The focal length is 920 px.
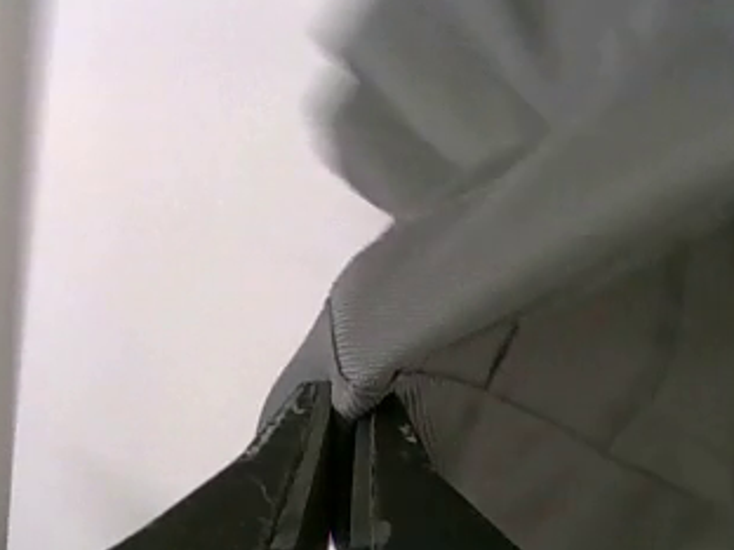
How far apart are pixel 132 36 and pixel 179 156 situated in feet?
0.463

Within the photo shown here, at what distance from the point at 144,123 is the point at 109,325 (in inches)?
6.79

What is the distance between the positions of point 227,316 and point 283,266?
71 millimetres

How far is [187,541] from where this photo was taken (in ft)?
0.271

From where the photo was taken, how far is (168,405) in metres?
0.710

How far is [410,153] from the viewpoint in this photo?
0.492 meters

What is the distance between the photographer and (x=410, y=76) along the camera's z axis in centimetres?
49.9

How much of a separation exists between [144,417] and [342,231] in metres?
0.264

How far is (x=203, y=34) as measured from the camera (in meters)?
0.711

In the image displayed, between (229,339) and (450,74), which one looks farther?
(229,339)

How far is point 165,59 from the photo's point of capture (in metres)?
0.749

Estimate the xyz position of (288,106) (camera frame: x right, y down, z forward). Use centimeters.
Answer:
(-5.3, -11.3, 62.8)

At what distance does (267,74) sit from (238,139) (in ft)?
0.172

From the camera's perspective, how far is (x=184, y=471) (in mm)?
686

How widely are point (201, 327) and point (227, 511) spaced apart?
0.601m

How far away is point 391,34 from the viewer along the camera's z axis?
51.3cm

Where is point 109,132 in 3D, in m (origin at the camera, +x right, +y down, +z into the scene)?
(-0.223, -0.123, 0.808)

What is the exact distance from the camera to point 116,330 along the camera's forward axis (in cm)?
77.8

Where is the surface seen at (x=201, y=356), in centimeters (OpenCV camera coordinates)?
(-12.2, 6.0, 68.0)

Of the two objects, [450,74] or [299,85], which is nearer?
[450,74]
